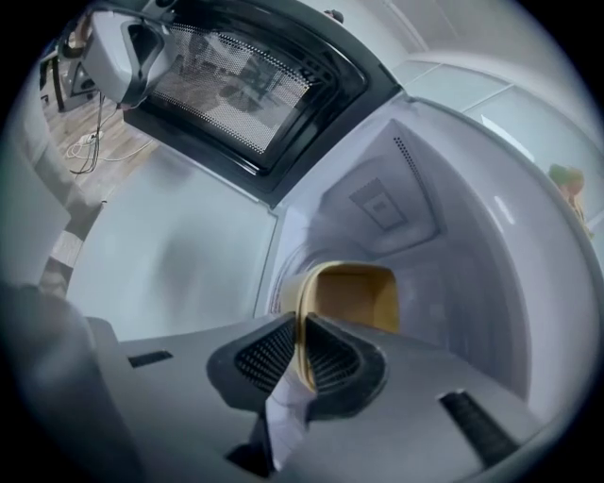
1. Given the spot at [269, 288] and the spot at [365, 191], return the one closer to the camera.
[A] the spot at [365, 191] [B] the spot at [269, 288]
B
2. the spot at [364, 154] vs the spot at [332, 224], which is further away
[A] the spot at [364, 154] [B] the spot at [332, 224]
B
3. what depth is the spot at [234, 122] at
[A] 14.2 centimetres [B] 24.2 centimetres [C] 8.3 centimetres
A
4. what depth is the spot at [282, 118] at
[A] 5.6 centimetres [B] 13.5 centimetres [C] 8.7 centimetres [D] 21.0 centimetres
B
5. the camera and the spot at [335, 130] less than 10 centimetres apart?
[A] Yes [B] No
B
